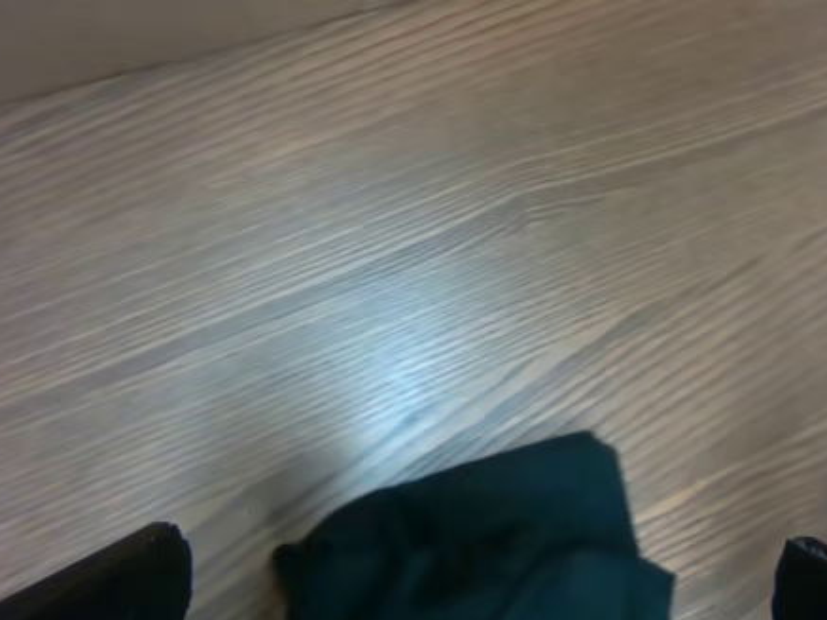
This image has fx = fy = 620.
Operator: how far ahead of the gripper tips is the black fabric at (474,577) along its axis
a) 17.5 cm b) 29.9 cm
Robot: a) 17.5 cm
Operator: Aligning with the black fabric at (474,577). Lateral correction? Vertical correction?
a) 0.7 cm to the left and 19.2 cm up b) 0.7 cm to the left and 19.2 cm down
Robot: b) 0.7 cm to the left and 19.2 cm down
